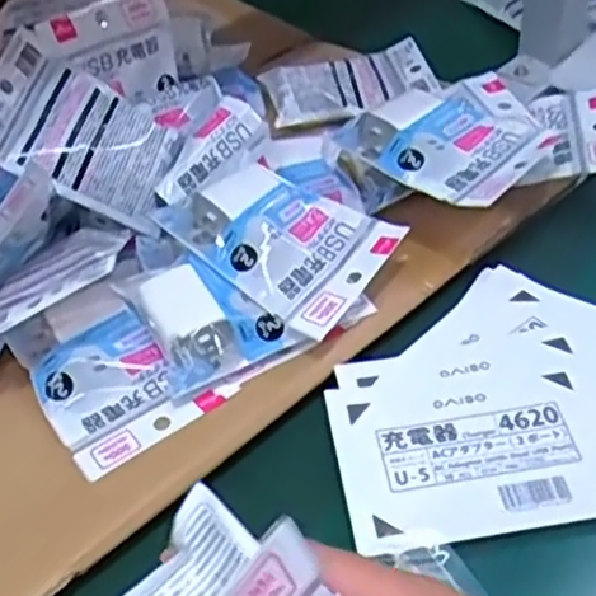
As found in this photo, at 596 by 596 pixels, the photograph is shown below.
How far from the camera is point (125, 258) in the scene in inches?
22.10

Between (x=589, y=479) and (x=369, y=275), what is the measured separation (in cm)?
16.8

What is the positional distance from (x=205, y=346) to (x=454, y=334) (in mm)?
151

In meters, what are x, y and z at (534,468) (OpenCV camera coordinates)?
(0.124, 0.089, 0.436)

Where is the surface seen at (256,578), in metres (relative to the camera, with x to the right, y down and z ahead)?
(-0.012, 0.082, 0.243)

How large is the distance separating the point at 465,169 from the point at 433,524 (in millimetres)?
230

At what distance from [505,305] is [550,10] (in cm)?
34.8

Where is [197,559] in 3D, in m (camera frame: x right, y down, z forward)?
(-0.030, 0.079, 0.251)

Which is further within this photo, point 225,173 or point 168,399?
point 225,173

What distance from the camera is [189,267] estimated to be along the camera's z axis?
1.640 ft

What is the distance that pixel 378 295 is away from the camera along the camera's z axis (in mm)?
520

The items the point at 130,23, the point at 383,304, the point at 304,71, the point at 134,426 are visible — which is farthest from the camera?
the point at 304,71

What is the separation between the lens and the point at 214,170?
55.4 centimetres

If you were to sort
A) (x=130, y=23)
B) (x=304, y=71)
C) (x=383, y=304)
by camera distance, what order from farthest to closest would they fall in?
(x=304, y=71)
(x=130, y=23)
(x=383, y=304)

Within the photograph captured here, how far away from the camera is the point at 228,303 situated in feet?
1.616

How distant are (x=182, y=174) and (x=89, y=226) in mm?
84

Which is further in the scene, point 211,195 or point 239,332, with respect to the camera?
point 211,195

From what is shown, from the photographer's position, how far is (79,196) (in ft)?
1.796

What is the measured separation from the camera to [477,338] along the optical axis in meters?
0.504

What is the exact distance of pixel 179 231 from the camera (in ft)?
1.700

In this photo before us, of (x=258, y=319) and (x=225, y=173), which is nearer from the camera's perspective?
(x=258, y=319)

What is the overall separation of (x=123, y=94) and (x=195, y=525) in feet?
1.384

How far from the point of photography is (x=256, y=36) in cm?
83.2
